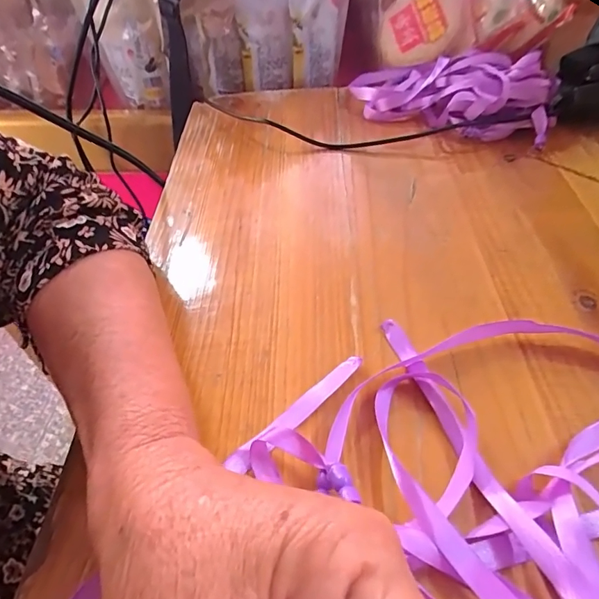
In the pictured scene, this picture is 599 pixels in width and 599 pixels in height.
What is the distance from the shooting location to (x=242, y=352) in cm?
23.8

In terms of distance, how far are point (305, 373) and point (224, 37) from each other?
0.399 meters

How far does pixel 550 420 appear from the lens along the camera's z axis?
20.5 centimetres

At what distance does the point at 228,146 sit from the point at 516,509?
0.337m

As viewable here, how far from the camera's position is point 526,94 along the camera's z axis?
37.3 cm

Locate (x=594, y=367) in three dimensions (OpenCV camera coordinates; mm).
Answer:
(145, 33, 219)

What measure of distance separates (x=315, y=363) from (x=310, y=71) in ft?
1.350

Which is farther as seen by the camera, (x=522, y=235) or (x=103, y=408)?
(x=522, y=235)

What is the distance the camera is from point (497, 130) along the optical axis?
37.2 centimetres

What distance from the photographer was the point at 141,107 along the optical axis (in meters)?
0.514

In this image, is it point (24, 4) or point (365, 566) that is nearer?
point (365, 566)

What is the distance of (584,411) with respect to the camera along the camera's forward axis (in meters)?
0.205

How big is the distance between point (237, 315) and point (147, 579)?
0.166m

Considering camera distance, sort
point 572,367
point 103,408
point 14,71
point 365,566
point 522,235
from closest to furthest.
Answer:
point 365,566 < point 103,408 < point 572,367 < point 522,235 < point 14,71

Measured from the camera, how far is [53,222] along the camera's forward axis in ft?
0.721

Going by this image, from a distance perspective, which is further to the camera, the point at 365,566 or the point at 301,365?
the point at 301,365

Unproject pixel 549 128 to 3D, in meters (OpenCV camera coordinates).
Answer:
(0.209, -0.144, 0.373)

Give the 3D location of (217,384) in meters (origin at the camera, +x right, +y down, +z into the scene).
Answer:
(-0.043, 0.044, 0.228)

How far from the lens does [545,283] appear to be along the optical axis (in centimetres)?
26.0

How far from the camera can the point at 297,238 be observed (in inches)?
11.74

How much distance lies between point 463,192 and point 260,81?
298 millimetres

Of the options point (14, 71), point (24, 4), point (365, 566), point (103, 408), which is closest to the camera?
point (365, 566)

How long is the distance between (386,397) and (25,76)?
543 millimetres
